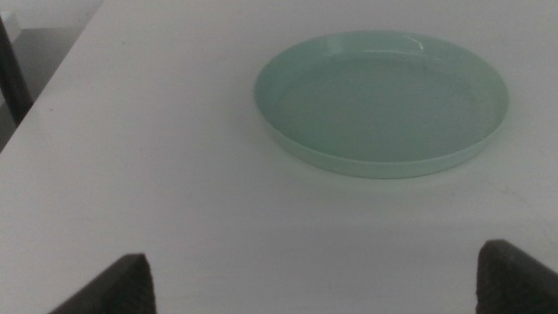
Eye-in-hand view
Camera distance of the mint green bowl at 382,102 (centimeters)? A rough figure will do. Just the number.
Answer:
41
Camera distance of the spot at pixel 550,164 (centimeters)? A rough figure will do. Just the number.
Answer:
34
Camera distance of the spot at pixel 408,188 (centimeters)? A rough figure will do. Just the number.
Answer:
33
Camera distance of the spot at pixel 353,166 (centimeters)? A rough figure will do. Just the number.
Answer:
33
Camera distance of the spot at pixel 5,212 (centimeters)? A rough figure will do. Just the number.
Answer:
34
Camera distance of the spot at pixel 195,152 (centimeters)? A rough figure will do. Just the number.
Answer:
38
